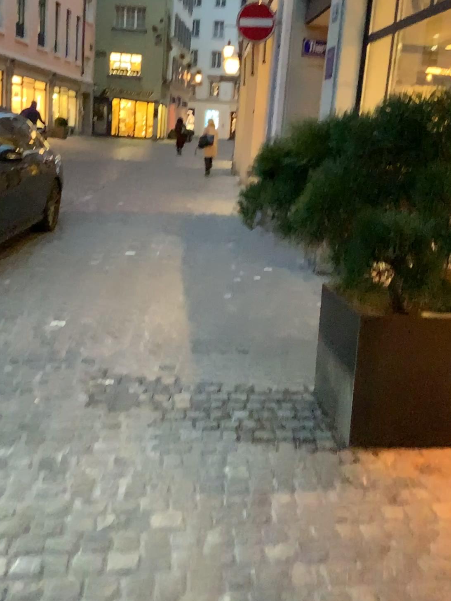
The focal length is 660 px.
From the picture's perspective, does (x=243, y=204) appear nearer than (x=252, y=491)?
No

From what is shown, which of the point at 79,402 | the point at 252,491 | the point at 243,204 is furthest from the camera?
the point at 79,402

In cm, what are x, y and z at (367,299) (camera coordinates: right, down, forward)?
(52, 0, 242)

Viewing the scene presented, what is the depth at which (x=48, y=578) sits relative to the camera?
1988 mm

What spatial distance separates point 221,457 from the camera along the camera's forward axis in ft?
9.10

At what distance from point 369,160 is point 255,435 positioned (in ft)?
4.29

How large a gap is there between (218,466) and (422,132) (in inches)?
60.9

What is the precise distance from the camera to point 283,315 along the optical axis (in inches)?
194

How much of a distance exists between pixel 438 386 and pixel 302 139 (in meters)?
1.21

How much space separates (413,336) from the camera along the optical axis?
8.99 ft

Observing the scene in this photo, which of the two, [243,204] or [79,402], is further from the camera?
[79,402]

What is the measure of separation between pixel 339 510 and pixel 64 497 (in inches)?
39.1

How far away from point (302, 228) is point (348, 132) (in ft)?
1.46

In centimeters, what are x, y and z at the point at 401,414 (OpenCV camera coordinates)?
(75, 48, 283)

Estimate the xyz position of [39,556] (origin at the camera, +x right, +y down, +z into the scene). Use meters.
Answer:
(-0.57, 0.79, 2.08)

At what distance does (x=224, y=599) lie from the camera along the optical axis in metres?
1.93

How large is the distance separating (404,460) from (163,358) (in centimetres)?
159

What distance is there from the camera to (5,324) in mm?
4417

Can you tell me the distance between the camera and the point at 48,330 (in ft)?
14.1

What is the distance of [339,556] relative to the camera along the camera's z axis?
2.17 meters

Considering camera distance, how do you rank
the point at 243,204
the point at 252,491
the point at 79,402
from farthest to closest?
the point at 79,402, the point at 243,204, the point at 252,491

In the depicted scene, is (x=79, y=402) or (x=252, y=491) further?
(x=79, y=402)

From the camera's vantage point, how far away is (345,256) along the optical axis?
2.43 m
